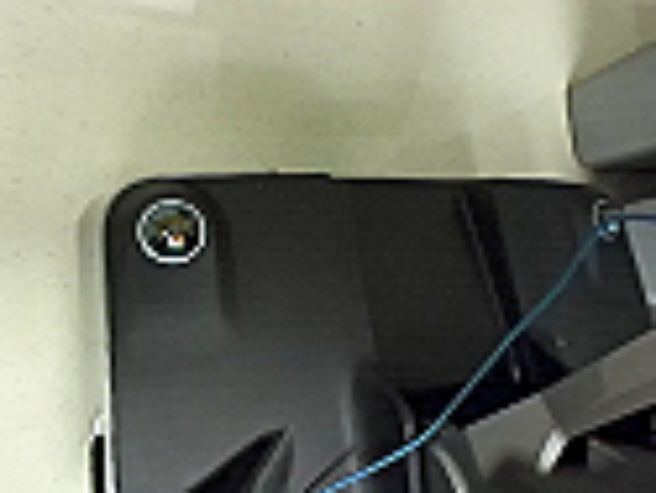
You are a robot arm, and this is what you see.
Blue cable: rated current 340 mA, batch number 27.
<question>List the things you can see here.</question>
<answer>A dark panel with rounded corners, a blue cable, a small round ringed fitting, some grey parts at the right and a pale surface.</answer>
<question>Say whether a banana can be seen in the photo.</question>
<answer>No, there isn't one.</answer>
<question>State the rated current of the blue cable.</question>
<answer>340 mA</answer>
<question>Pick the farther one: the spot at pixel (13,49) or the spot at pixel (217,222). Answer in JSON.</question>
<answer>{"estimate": "spot at pixel (13,49)"}</answer>
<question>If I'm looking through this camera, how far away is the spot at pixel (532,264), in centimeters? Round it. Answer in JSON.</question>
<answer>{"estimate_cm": 55}</answer>
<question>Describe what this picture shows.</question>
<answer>A blurry close view shows a dark, glossy, round-cornered object with a thin blue cable running across it, set against a pale speckled surface.</answer>
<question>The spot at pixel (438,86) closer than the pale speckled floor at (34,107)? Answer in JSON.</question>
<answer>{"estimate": false}</answer>
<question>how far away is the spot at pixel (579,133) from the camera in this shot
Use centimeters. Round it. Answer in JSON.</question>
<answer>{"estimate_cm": 103}</answer>
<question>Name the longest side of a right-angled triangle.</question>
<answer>The longest side of a right-angled triangle is the hypotenuse.</answer>
